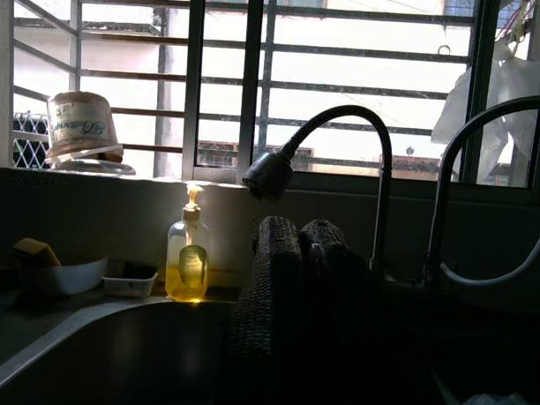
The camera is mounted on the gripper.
the spot at [49, 22] distance from lens = 34.0 in
the spot at [333, 216] vs the spot at [127, 96] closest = the spot at [333, 216]
camera range to the spot at [317, 179] = 27.3 in
the spot at [108, 76]/the spot at [323, 49] closer to camera = the spot at [323, 49]
camera depth of the spot at [305, 73] = 29.0 in
